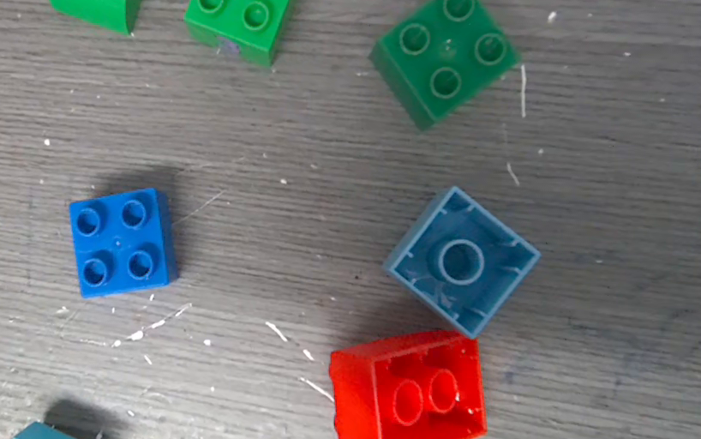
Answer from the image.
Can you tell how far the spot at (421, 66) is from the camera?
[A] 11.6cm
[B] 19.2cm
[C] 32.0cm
[B] 19.2cm
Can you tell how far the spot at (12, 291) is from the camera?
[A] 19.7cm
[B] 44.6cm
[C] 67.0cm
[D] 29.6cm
[A] 19.7cm
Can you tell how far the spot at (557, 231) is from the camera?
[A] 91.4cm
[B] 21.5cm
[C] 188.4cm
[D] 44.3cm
[B] 21.5cm
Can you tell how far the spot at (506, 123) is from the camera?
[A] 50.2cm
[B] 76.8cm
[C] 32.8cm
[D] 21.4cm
[D] 21.4cm
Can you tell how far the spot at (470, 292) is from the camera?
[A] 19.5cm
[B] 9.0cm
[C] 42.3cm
[A] 19.5cm
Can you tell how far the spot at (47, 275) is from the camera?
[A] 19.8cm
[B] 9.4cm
[A] 19.8cm
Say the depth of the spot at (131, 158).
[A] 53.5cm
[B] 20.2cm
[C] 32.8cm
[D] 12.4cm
[B] 20.2cm
